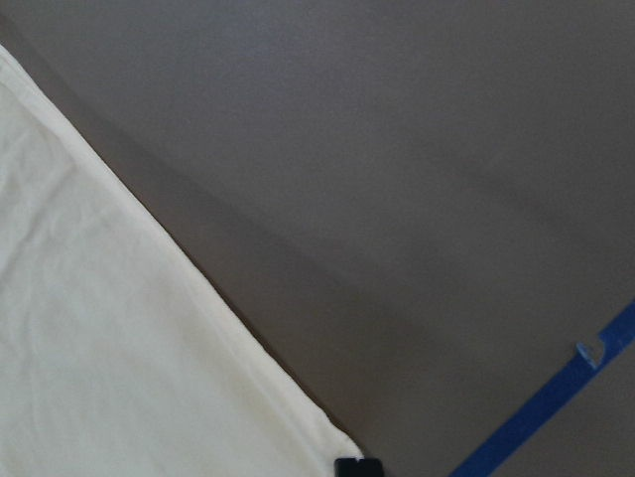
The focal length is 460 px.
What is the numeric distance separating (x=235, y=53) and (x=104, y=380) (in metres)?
0.175

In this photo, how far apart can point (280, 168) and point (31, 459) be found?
19.7 centimetres

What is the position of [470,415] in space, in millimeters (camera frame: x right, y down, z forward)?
(62, 72, 186)

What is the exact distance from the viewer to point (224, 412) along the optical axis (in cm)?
21.0

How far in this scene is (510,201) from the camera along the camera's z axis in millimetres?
189

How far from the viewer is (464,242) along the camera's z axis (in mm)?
192

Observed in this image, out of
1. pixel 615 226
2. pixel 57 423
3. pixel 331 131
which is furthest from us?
pixel 57 423

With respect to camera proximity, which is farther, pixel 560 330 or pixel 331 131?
pixel 331 131

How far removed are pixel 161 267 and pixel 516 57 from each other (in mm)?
188

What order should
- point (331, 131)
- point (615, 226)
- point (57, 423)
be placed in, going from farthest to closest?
1. point (57, 423)
2. point (331, 131)
3. point (615, 226)

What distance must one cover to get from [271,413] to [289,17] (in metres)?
0.187

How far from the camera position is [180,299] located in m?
0.222

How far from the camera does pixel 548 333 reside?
0.181 meters

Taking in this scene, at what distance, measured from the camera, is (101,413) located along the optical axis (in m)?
0.227

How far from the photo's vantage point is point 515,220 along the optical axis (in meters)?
0.188

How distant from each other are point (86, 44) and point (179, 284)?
0.482 feet

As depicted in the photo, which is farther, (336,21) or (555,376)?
(336,21)

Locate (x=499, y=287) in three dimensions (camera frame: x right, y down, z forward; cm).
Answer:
(7.4, 2.1, 18.7)

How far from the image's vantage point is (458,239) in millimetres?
193

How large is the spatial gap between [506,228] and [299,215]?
0.295 ft

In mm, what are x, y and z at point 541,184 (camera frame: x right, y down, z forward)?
(91, -21, 187)

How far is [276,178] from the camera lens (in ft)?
0.713

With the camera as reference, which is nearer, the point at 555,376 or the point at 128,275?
the point at 555,376
